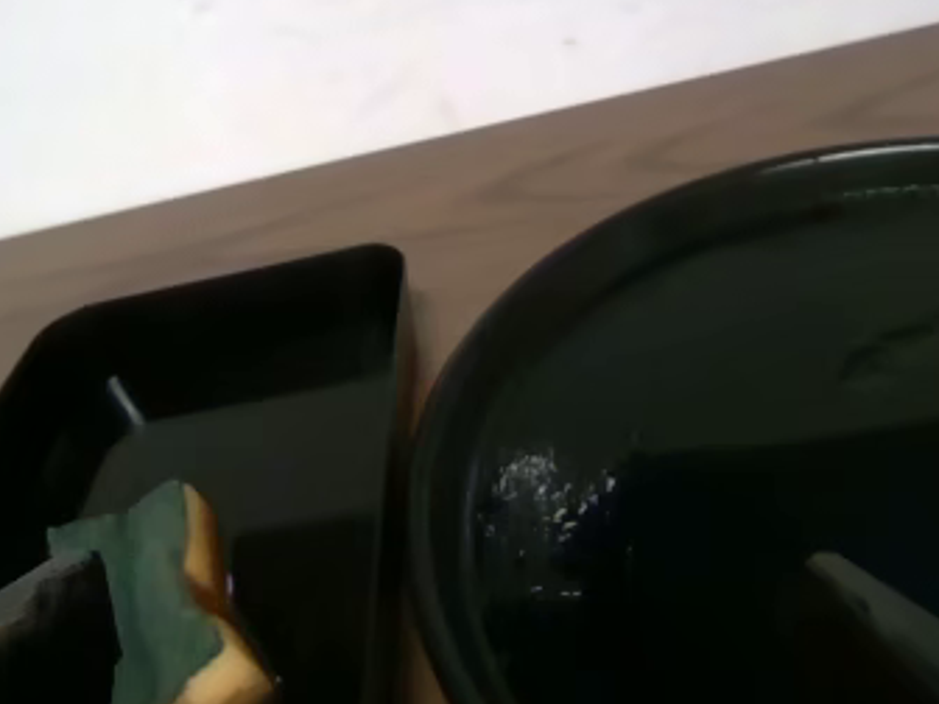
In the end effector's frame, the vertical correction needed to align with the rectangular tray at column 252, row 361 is 6 in down.
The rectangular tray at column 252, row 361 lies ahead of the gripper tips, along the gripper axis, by 12 in.
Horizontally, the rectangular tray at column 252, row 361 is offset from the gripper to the left.
